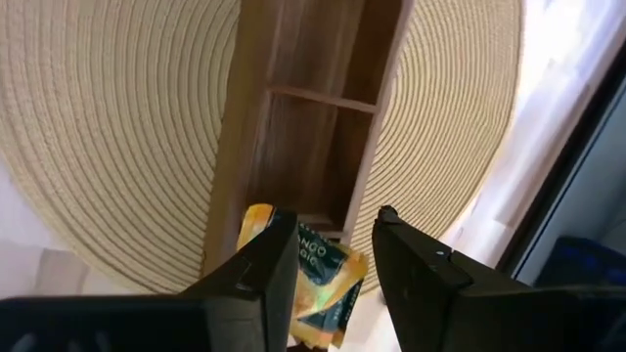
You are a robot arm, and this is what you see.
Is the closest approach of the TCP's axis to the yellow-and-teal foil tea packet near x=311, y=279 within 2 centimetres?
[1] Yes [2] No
[2]
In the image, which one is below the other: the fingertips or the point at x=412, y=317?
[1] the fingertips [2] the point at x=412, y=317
[2]
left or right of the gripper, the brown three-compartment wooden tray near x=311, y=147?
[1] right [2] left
[2]
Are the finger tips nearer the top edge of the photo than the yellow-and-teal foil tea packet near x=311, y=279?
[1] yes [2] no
[1]
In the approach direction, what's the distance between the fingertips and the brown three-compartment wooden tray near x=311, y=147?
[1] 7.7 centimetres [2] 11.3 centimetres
[2]
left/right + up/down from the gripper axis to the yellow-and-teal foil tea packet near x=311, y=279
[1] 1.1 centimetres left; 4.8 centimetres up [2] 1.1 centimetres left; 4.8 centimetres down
[2]
